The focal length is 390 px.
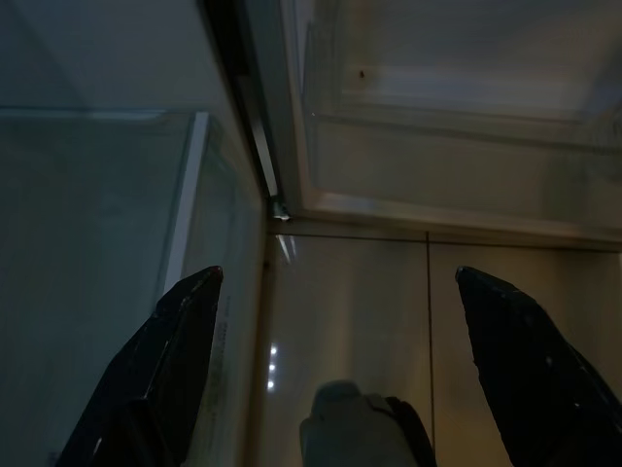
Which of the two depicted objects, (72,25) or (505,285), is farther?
(72,25)

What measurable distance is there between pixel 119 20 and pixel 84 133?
0.295 feet

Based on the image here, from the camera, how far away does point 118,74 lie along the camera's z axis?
235 mm

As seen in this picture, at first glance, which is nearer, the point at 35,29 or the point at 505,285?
the point at 505,285

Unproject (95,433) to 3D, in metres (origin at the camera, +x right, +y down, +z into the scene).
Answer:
(-0.034, 0.032, 0.060)

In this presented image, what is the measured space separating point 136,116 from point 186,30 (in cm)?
8.0

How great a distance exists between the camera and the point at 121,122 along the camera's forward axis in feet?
0.863

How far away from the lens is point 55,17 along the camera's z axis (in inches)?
7.84

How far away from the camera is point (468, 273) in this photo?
0.345 ft

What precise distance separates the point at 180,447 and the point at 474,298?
7.8 centimetres

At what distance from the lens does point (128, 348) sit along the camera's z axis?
7.4cm

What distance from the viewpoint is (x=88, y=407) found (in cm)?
6.4

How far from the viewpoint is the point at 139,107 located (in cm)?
26.1

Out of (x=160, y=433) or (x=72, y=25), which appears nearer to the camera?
(x=160, y=433)

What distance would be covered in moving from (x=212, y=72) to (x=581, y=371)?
0.773 ft

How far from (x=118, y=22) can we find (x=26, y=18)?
4.6 cm

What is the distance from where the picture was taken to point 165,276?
22.3 cm

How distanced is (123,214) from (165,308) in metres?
0.181

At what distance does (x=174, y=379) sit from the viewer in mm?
75

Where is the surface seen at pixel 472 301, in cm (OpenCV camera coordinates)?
(4.3, 1.8, 10.2)

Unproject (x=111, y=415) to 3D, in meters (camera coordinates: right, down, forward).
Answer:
(-0.032, 0.030, 0.062)
